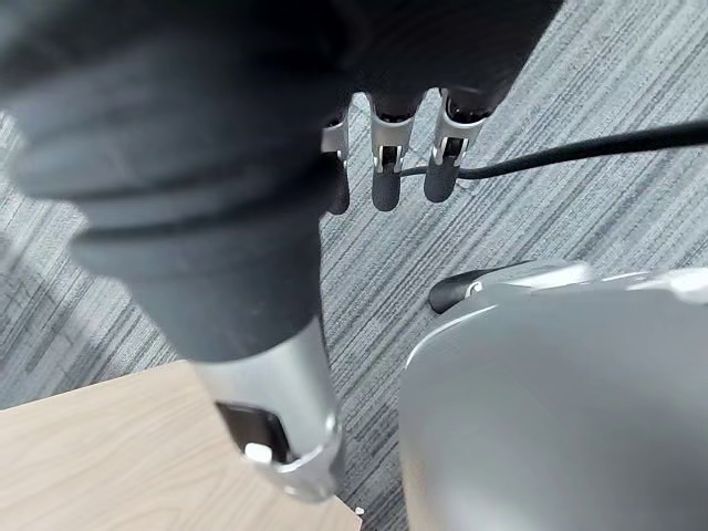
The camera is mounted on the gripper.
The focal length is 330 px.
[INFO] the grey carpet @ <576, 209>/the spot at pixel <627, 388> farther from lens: grey carpet @ <576, 209>
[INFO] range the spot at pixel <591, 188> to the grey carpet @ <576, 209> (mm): 39
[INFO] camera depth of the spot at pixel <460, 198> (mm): 578
